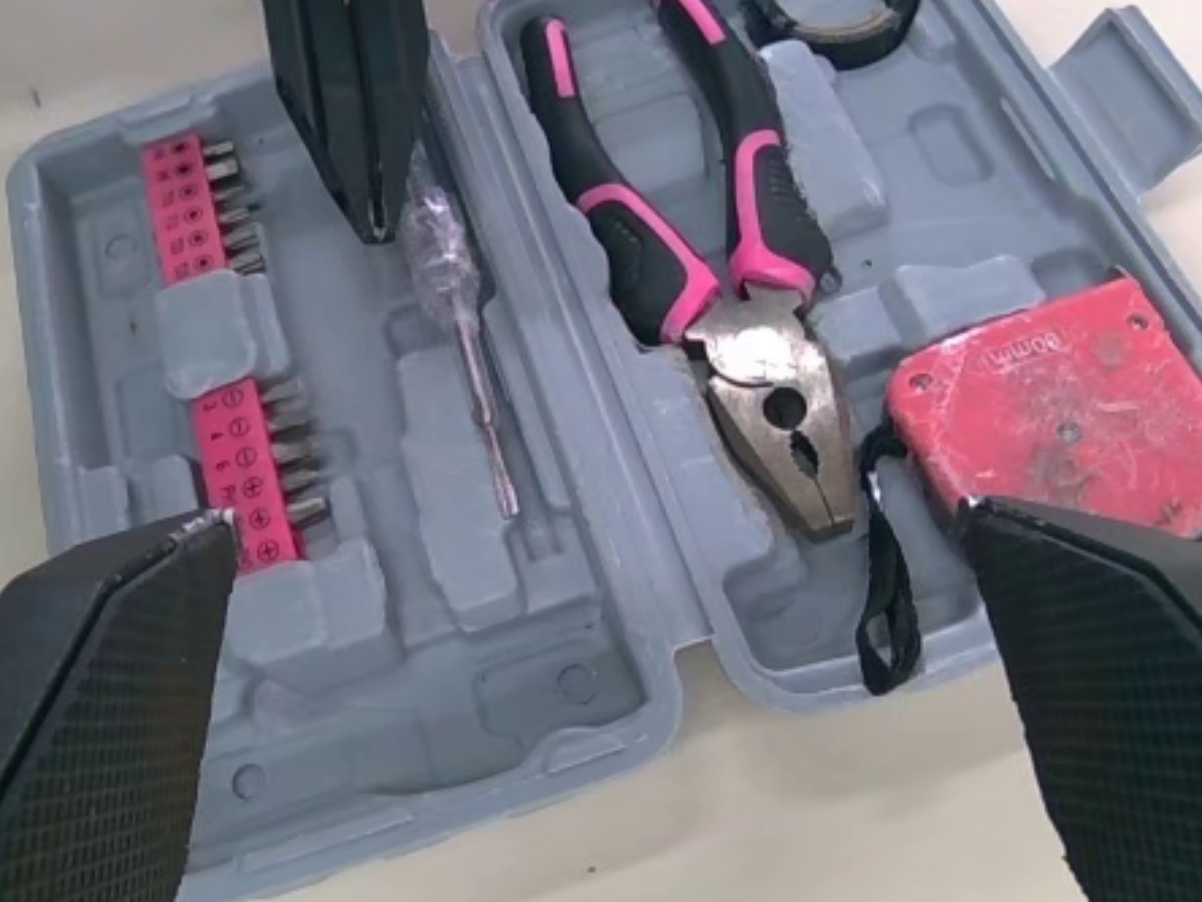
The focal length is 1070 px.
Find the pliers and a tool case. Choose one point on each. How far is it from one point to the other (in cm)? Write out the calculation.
Pliers: at (767, 375), depth ~ 22.8 cm
Tool case: at (458, 664), depth ~ 22.0 cm
Offset across the image ~ 8.9 cm
Depth offset = 22.8 - 22.0 = 0.8 cm
Total distance = sqrt(offset across the image**2 + depth offset**2) = sqrt(8.9**2 + 0.8**2) = 8.9 cm
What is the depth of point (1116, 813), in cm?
7.7
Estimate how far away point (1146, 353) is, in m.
0.217
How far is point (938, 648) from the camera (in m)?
0.199
